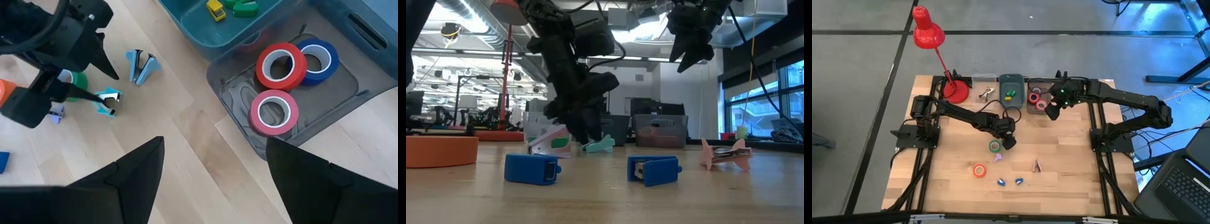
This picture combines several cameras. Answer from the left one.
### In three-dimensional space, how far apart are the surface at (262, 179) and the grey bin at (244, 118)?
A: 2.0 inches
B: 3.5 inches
B: 3.5 inches

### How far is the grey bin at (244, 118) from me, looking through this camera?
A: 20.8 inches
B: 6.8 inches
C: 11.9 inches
C: 11.9 inches

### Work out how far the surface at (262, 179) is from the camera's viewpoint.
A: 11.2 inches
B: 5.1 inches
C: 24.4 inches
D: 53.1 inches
A: 11.2 inches

